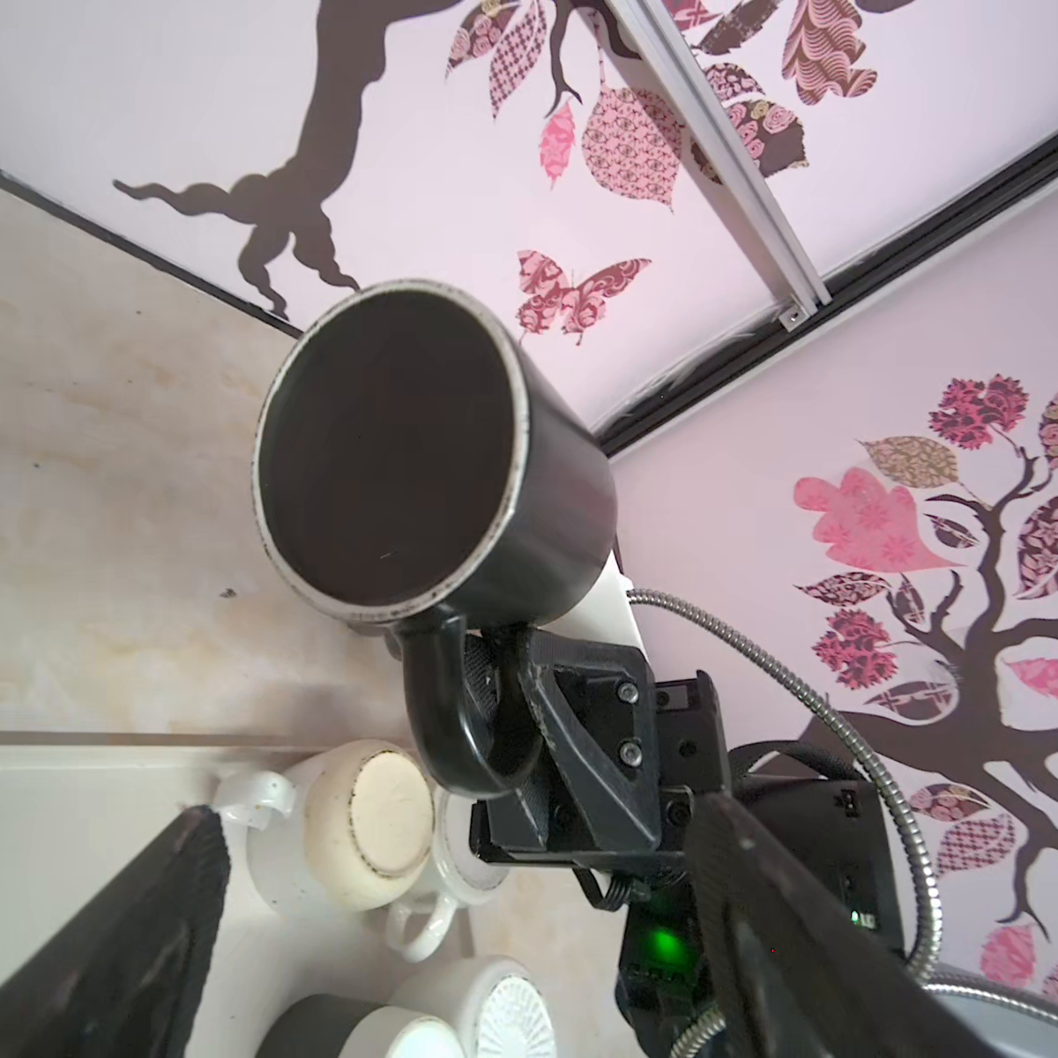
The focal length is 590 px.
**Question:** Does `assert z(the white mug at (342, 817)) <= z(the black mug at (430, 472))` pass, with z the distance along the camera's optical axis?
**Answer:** No.

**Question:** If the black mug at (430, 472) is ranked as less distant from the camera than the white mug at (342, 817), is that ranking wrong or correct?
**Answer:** Correct.

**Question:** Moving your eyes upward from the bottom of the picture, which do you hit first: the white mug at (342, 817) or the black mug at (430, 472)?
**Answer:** The white mug.

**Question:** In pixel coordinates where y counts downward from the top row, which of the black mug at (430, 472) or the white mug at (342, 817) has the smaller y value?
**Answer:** The black mug.

